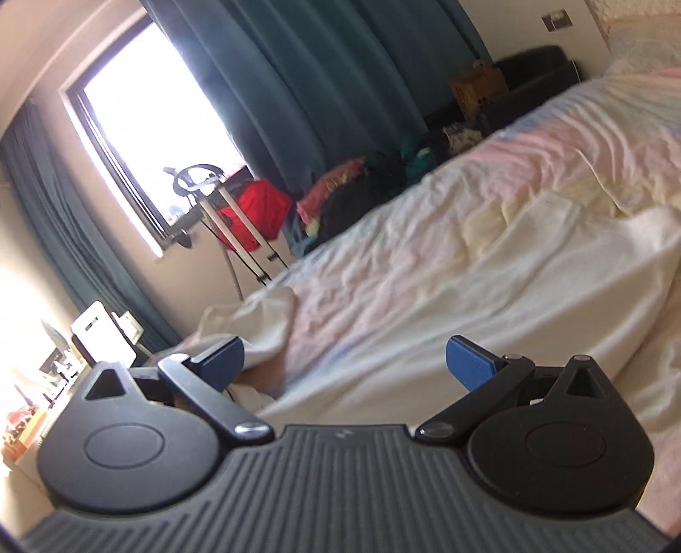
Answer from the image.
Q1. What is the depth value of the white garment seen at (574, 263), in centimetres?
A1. Looks like 28.4 cm.

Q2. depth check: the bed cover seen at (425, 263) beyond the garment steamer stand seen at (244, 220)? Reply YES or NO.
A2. NO

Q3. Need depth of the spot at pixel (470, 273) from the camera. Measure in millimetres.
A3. Around 388 mm.

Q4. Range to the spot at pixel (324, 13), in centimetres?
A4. About 131.8 cm from the camera.

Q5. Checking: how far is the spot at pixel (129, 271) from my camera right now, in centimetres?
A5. 168.3 cm from the camera.

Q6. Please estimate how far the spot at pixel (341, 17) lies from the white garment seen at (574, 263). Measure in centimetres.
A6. Straight line: 173.3 cm.

